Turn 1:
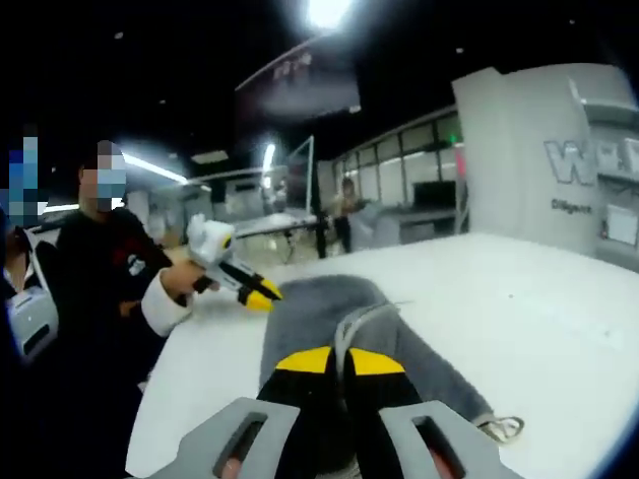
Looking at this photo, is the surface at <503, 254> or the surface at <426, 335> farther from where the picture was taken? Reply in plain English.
Depth comparison of the surface at <503, 254> and the surface at <426, 335>: the farther is the surface at <503, 254>.
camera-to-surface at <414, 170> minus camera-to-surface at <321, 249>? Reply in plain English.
The distance from the camera to the surface at <414, 170> exceeds that to the surface at <321, 249> by 287.4 centimetres.
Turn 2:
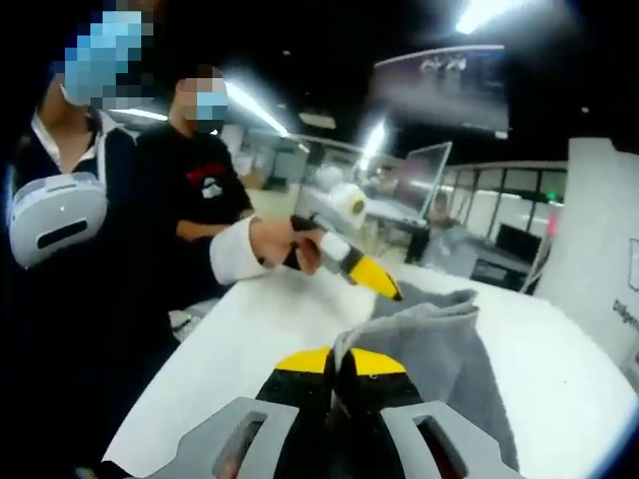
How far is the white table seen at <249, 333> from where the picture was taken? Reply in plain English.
The estimated depth of the white table seen at <249, 333> from the camera is 21.6 centimetres.
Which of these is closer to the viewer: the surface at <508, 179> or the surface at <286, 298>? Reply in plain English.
Weighing the surface at <508, 179> against the surface at <286, 298> for camera distance, the nearer is the surface at <286, 298>.
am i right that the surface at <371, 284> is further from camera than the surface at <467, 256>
No.
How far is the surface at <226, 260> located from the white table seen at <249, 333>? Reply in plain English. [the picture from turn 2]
The real-world distance between the surface at <226, 260> and the white table seen at <249, 333> is approximately 14.5 centimetres.
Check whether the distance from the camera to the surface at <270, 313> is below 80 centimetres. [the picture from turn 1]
Yes.
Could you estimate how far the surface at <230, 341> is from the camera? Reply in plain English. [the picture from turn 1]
Looking through the camera, the surface at <230, 341> is about 27.2 centimetres away.
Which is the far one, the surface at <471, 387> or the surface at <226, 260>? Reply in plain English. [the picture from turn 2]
Out of the surface at <471, 387> and the surface at <226, 260>, the one further from the camera is the surface at <226, 260>.
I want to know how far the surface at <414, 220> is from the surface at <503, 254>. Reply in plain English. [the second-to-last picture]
distance from the surface at <414, 220> to the surface at <503, 254> is roughly 169.4 centimetres
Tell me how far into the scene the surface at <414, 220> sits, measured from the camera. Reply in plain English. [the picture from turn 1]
The estimated depth of the surface at <414, 220> from the camera is 212.6 centimetres.
